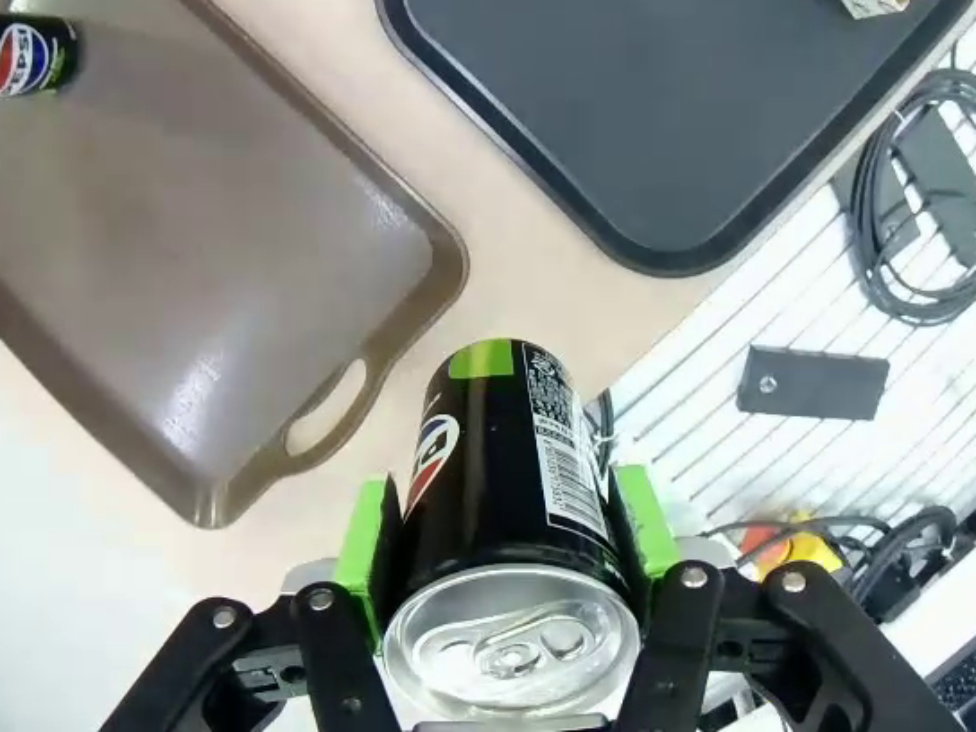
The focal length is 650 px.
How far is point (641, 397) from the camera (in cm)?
56.5
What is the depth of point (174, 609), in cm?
49.0
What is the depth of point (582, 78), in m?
0.34
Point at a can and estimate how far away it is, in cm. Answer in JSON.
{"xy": [512, 623], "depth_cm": 10.4}
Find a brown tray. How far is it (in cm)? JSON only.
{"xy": [169, 230], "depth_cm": 36.8}
